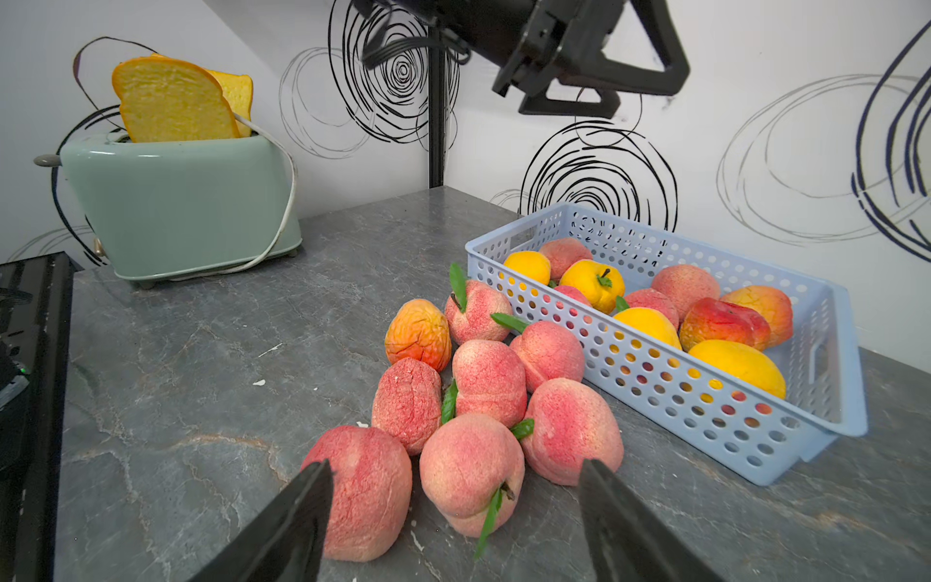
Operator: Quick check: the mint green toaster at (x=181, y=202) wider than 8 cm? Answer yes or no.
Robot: yes
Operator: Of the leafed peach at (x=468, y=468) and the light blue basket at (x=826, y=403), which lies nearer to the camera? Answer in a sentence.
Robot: Measured from the camera, the closer of the leafed peach at (x=468, y=468) and the light blue basket at (x=826, y=403) is the leafed peach.
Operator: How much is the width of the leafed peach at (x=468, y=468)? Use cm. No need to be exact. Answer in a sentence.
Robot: The width of the leafed peach at (x=468, y=468) is 6 cm.
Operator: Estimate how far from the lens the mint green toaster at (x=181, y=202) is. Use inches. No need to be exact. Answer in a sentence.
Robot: The mint green toaster at (x=181, y=202) is at a depth of 16 in.
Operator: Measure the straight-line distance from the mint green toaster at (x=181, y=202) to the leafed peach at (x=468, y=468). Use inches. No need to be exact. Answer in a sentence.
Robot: Measured in 3D, the distance from the mint green toaster at (x=181, y=202) to the leafed peach at (x=468, y=468) is 18 in.
